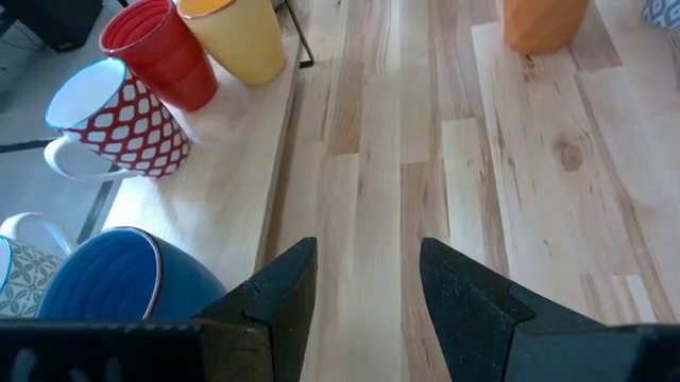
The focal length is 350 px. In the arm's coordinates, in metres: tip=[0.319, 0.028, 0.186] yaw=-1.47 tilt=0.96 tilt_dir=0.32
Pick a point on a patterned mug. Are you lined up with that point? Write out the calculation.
Patterned mug: at (29, 265)
Going straight down, the gripper lands at: (431, 348)
Error right in the picture: about -0.251 m
Error up in the picture: about 0.043 m
Picture right, in the arm's axes = (cos(yaw), sin(yaw)) = (cos(-1.47), sin(-1.47)) = (0.101, -0.995)
Picture up, in the arm's axes = (-sin(yaw), cos(yaw)) = (0.995, 0.101)
Move = error right * picture right + error up * picture up = -0.251 * (0.101, -0.995) + 0.043 * (0.995, 0.101) = (0.017, 0.254) m
Target = tip + move = (0.319, 0.028) + (0.017, 0.254) = (0.336, 0.282) m
Distance to move = sqrt(0.017^2 + 0.254^2) = 0.255 m
Lined up (within 0.02 m)? 0.255 >= 0.02, so no
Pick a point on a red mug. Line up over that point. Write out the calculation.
Red mug: at (147, 37)
Going straight down, the gripper lands at: (431, 348)
Error right in the picture: about -0.212 m
Error up in the picture: about 0.259 m
Picture right, in the arm's axes = (cos(yaw), sin(yaw)) = (cos(-1.47), sin(-1.47)) = (0.101, -0.995)
Picture up, in the arm's axes = (-sin(yaw), cos(yaw)) = (0.995, 0.101)
Move = error right * picture right + error up * picture up = -0.212 * (0.101, -0.995) + 0.259 * (0.995, 0.101) = (0.236, 0.237) m
Target = tip + move = (0.319, 0.028) + (0.236, 0.237) = (0.555, 0.265) m
Distance to move = sqrt(0.236^2 + 0.237^2) = 0.334 m
Lined up before the move (within 0.02 m)? 0.334 >= 0.02, so no
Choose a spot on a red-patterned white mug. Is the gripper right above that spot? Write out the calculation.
Red-patterned white mug: at (107, 113)
Going straight down, the gripper lands at: (431, 348)
Error right in the picture: about -0.231 m
Error up in the picture: about 0.174 m
Picture right, in the arm's axes = (cos(yaw), sin(yaw)) = (cos(-1.47), sin(-1.47)) = (0.101, -0.995)
Picture up, in the arm's axes = (-sin(yaw), cos(yaw)) = (0.995, 0.101)
Move = error right * picture right + error up * picture up = -0.231 * (0.101, -0.995) + 0.174 * (0.995, 0.101) = (0.150, 0.247) m
Target = tip + move = (0.319, 0.028) + (0.150, 0.247) = (0.469, 0.275) m
Distance to move = sqrt(0.150^2 + 0.247^2) = 0.289 m
Lined up (within 0.02 m)? 0.289 >= 0.02, so no
